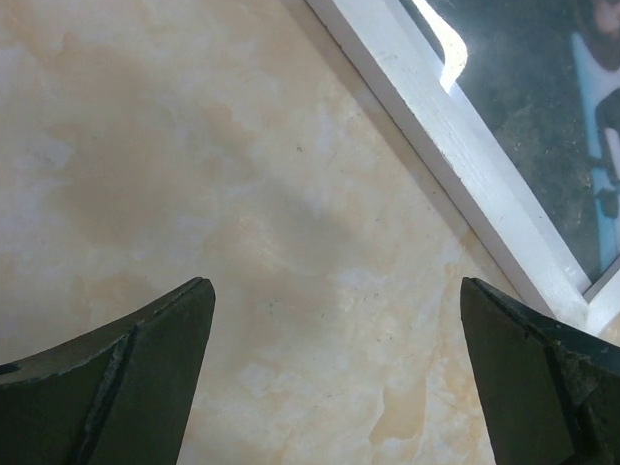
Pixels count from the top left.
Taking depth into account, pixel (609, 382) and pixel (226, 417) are 6.8 inches apart.
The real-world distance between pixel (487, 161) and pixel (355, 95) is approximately 2.8 inches.
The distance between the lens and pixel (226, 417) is 7.9 inches.
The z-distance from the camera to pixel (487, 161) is 8.0 inches.
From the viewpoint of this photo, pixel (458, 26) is 8.4 inches away.
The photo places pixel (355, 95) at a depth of 8.1 inches.
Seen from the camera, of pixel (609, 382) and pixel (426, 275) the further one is pixel (426, 275).
